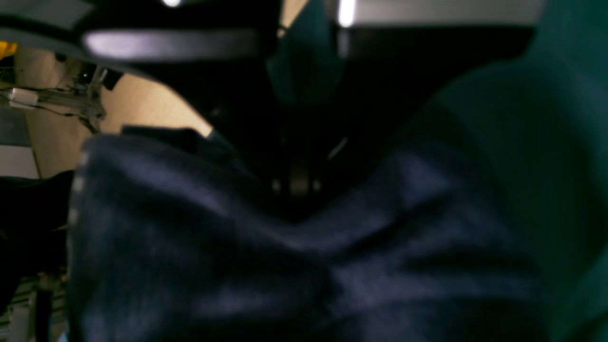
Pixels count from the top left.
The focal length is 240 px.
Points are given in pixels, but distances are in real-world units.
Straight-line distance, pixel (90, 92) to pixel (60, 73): 0.73 meters.
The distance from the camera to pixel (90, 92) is 1.72 meters.
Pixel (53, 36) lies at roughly 0.15 meters from the camera.
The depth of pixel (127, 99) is 1.57 meters.
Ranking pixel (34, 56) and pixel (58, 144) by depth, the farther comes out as pixel (34, 56).
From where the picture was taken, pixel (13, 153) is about 2.21 meters away.
